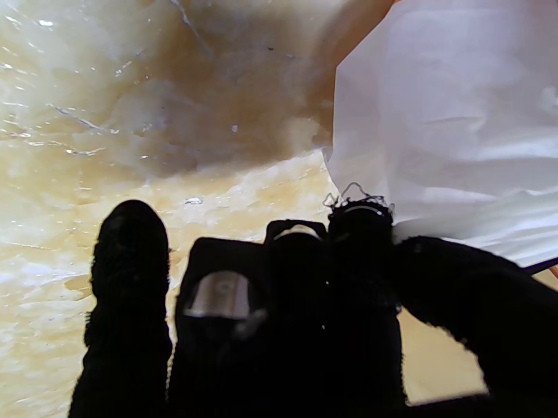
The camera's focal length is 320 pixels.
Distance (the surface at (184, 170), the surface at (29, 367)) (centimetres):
24.6
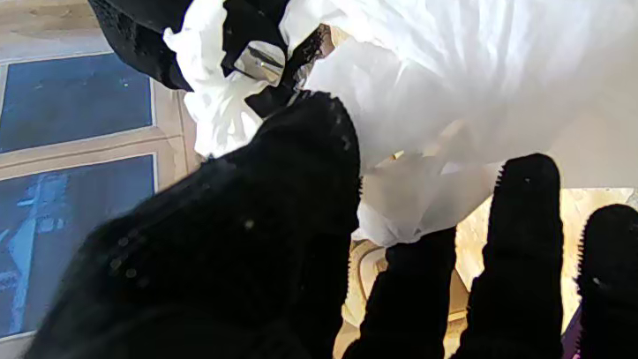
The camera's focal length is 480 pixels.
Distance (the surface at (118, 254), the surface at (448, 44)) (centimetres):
8.2
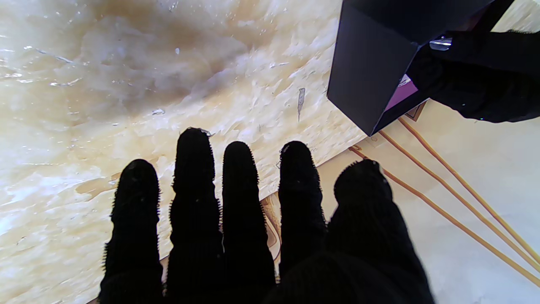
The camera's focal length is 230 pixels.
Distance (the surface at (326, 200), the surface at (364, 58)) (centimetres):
33.2
